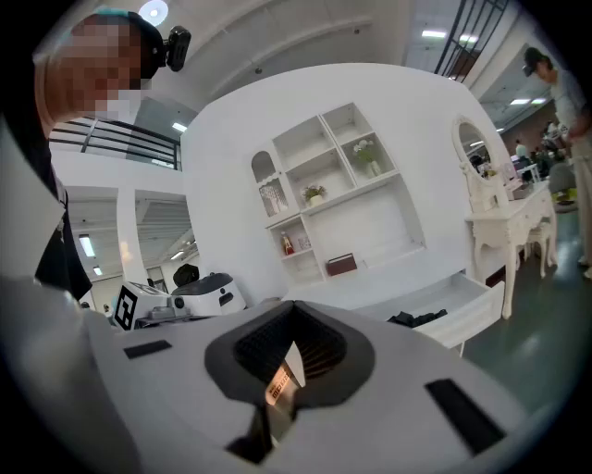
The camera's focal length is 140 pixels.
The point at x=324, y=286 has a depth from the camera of 85.6 cm.
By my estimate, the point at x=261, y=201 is 102.7 cm from the camera.
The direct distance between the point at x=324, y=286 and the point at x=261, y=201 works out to 75.6 cm.
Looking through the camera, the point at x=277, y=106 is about 116.6 cm away.
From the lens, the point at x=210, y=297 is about 96.8 cm away.
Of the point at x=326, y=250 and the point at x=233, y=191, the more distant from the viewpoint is the point at x=233, y=191.
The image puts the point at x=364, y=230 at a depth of 102.6 cm.
